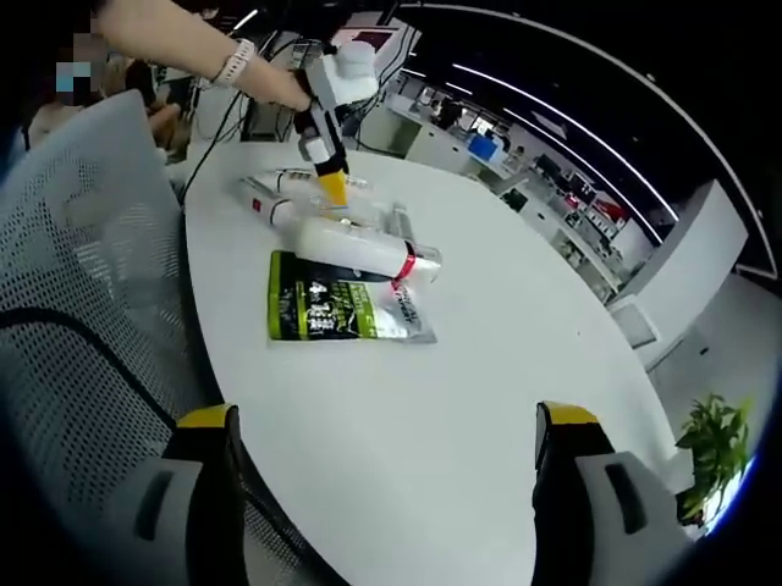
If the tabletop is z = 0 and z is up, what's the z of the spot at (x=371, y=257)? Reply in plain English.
Its height is 0.024 m.
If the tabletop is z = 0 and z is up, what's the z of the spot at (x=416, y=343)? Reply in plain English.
It's 0.000 m up.
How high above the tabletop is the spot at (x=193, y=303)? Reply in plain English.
It's 0.000 m up.
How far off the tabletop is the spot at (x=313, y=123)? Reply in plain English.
It's 0.123 m up.
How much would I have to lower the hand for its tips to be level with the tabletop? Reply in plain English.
I'd estimate 0.065 m.
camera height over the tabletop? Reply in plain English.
The camera is at 0.179 m.
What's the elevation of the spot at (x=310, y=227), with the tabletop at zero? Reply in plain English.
Its height is 0.035 m.
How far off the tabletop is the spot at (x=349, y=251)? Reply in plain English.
Its height is 0.024 m.
